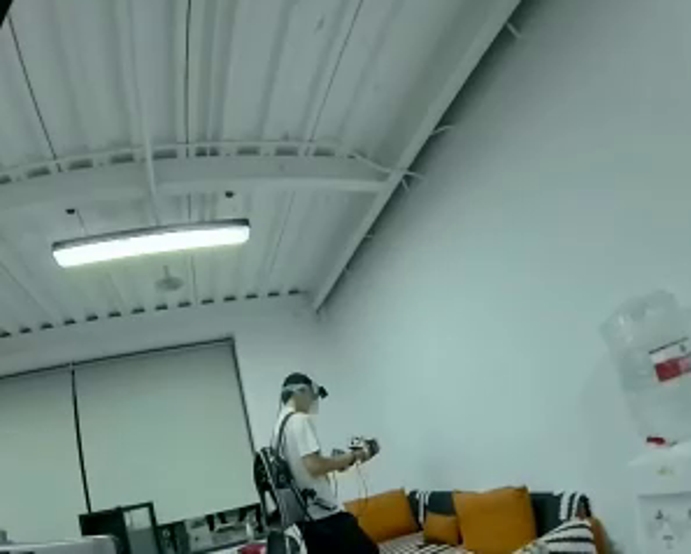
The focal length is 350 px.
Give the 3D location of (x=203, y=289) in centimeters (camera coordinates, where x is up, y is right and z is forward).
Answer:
(-8.5, -140.9, 335.4)

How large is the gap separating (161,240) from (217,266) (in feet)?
3.77

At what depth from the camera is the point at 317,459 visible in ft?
5.37

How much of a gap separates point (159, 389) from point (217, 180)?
2374mm

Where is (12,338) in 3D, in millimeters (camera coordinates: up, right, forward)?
(-400, -3397, 2676)

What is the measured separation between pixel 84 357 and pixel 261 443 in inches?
80.88

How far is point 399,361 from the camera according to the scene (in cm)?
269.0

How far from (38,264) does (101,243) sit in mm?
1038

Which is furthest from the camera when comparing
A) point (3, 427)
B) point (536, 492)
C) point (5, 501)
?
point (3, 427)

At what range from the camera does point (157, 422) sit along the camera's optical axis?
2.98 m

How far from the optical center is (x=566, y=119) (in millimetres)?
1439

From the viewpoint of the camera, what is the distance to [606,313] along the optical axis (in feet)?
4.21

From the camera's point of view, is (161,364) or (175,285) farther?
(161,364)

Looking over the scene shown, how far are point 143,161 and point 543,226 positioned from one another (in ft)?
6.95

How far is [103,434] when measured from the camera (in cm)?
272.3

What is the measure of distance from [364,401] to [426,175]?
2.08 m

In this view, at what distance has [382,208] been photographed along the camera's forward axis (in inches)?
113.49

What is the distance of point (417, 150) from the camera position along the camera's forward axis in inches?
87.99

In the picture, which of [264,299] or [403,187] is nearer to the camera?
[403,187]

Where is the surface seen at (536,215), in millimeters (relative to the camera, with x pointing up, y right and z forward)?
(326, 902, 1622)

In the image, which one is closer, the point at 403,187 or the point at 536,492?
the point at 536,492

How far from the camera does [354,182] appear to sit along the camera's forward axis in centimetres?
236.4

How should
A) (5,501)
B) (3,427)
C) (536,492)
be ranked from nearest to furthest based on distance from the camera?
(536,492), (5,501), (3,427)
